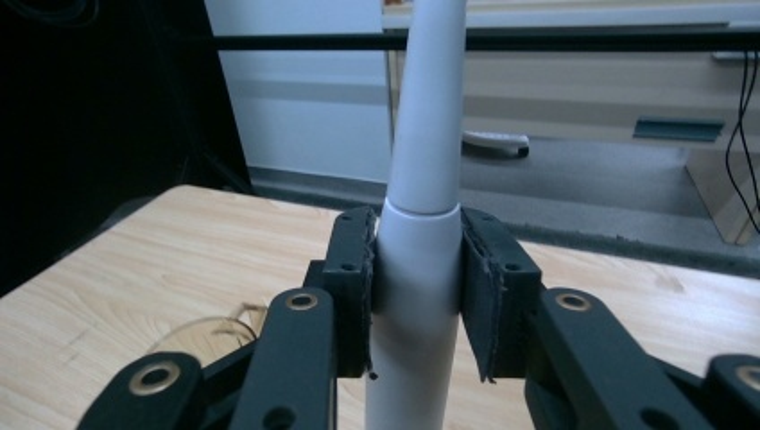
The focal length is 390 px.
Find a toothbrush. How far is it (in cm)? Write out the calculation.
Pixel: (416, 235)
Edge pixels: (382, 212), (459, 218)
Span in the image = √((459 - 382)² + (218 - 212)²) = 77 px
Actual span ≈ 1.7 cm
Depth = focal length × actual span / span in the image = 390 × 1.7 / 77 = 8.6 cm
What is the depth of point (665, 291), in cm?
38.3
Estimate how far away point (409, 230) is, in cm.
8.6
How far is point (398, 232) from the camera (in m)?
0.09
